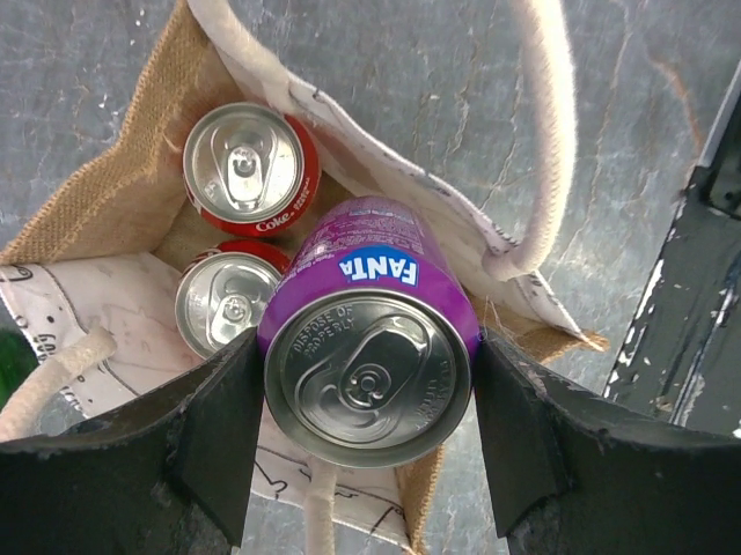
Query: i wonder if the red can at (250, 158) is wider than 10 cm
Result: No
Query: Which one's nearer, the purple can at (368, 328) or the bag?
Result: purple can
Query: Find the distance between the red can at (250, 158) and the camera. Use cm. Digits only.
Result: 20.1
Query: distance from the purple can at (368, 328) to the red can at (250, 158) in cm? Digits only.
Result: 12.4
